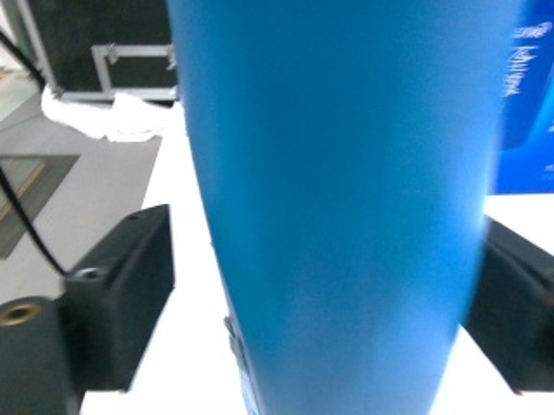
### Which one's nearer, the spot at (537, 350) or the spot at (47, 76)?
spot at (537, 350)

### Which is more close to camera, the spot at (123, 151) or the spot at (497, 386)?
spot at (497, 386)

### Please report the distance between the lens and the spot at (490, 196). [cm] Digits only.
32.0

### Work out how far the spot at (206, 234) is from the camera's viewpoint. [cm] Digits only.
27.7

